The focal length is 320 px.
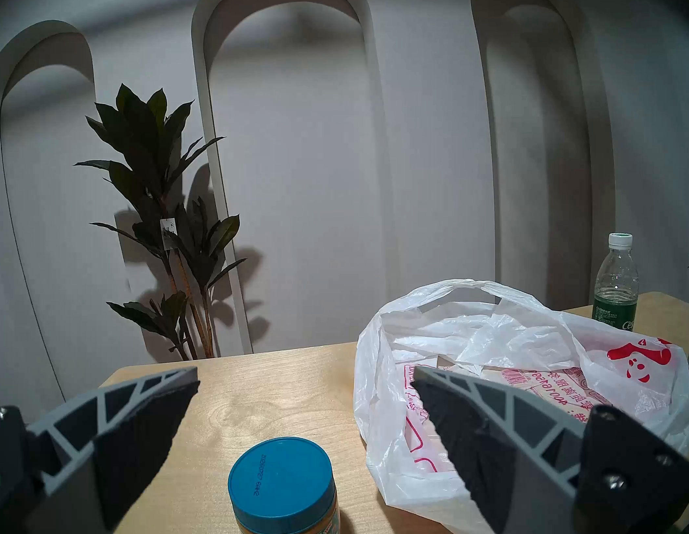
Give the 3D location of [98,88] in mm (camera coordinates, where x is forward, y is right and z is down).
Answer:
(1205, -1101, -831)

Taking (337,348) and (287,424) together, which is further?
(337,348)

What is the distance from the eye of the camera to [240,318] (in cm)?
155.9

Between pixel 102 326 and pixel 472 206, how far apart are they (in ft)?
6.783

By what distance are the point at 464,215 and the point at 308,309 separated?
0.918m

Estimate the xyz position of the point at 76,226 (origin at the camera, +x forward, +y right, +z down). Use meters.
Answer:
(1.460, -1.426, -0.231)

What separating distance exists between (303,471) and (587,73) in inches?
93.38

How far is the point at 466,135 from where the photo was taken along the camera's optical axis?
1470mm

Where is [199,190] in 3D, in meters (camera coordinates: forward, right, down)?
(1.354, -0.639, -0.348)

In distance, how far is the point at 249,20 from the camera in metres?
1.423

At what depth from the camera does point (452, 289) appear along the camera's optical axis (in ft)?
1.623

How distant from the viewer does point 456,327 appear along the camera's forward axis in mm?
493

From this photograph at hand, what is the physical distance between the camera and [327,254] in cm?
167.9

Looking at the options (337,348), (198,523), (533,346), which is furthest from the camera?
(337,348)

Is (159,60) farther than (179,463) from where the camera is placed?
Yes

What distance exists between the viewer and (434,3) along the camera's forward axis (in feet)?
4.411

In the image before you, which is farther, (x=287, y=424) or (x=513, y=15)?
(x=513, y=15)

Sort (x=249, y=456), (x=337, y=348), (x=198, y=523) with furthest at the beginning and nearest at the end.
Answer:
(x=337, y=348), (x=198, y=523), (x=249, y=456)

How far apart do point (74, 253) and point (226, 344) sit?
1.000 meters

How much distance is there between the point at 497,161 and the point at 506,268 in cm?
59.4

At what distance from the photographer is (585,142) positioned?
68.84 inches

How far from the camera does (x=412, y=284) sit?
1.570 m

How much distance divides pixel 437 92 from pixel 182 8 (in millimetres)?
1205
